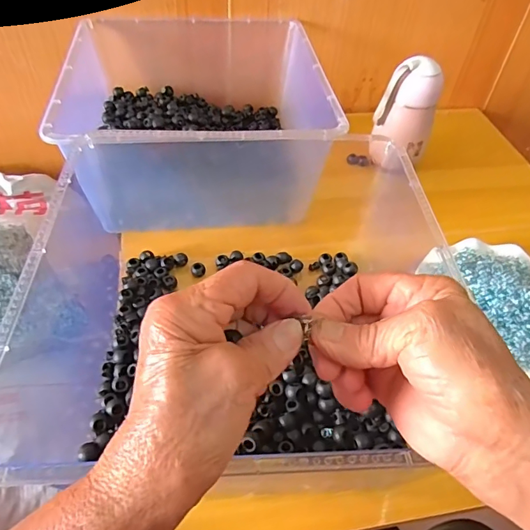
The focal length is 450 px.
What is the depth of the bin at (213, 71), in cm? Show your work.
Edge pixels: (38, 128), (347, 128)
Actual span ≈ 39.1 cm
Apparent span = 347 − 38 = 309 px
Distance from the camera = focal length × actual span / apparent span = 450 × 39.1 / 309 = 56.9 cm
